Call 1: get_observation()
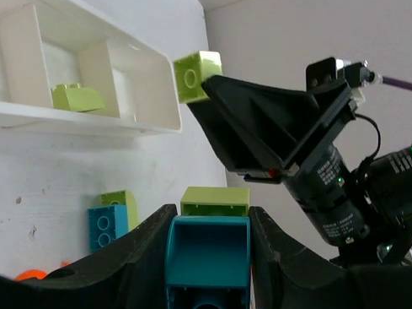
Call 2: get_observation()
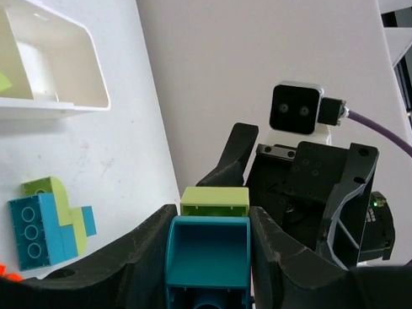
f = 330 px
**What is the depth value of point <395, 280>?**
About 0.031 m

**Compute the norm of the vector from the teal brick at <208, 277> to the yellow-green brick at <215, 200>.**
About 0.040 m

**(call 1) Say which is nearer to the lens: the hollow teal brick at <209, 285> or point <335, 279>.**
Point <335, 279>

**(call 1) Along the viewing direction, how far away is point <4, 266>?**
About 0.232 m

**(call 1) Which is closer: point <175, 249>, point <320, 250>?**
Point <175, 249>

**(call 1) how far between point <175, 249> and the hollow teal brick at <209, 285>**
About 0.022 m

